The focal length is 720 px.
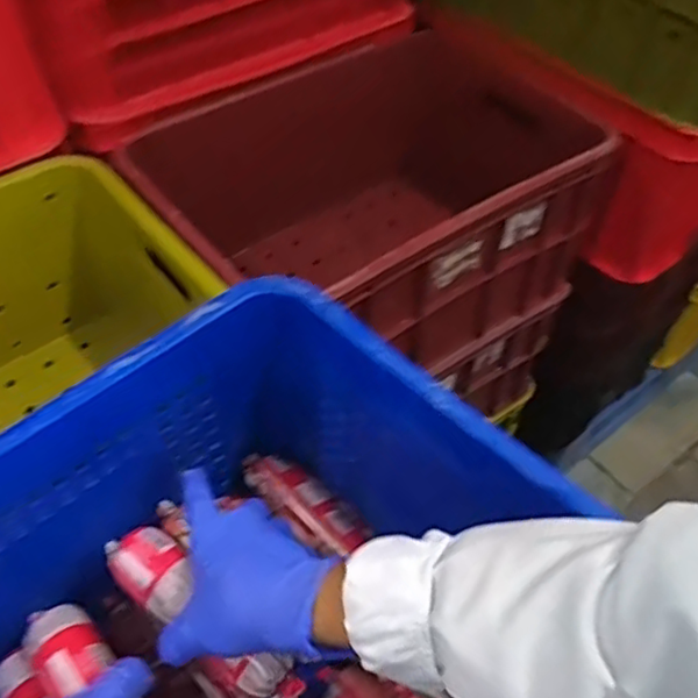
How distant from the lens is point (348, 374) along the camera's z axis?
497mm

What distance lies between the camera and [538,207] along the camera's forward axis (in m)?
0.815

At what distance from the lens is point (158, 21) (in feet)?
2.498

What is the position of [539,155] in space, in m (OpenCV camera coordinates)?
(0.264, -0.269, 0.994)

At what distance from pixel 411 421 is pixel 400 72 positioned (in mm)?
707

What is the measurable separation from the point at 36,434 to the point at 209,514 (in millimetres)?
119

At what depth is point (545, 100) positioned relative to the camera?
0.933m

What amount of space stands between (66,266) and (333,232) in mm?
388

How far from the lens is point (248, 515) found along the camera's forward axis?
0.466m

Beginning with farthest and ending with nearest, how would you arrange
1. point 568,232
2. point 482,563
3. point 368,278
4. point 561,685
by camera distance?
point 568,232, point 368,278, point 482,563, point 561,685

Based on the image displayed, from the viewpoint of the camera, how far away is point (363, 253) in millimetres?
1089

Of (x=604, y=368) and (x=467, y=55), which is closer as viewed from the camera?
(x=467, y=55)

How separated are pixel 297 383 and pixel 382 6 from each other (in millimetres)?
631

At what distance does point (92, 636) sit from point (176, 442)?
0.455 feet

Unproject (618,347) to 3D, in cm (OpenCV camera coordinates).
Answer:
(50.0, -0.3, 133.1)

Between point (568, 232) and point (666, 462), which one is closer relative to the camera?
point (568, 232)

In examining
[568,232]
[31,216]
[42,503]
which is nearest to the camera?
[42,503]

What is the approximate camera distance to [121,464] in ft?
1.647

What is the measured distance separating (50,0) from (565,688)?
29.32 inches

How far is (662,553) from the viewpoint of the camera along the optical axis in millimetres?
272

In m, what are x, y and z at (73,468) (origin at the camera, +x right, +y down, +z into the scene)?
(-0.178, 0.077, 0.464)

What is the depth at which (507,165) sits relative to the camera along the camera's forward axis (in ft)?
3.393

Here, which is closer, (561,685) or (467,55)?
(561,685)
